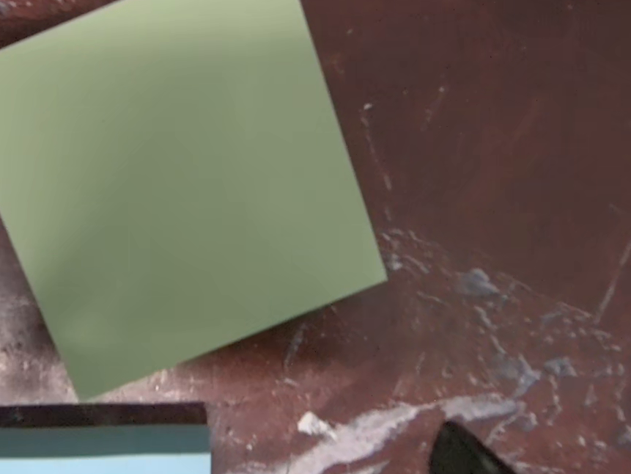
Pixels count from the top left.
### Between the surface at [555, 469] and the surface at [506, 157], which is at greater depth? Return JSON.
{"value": "surface at [555, 469]"}

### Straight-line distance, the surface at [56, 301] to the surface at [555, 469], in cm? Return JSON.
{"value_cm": 14.3}

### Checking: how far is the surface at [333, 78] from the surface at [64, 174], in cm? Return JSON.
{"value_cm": 6.8}

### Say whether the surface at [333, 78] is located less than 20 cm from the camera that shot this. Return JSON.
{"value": true}

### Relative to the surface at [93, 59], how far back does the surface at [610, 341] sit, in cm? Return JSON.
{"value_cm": 6.7}

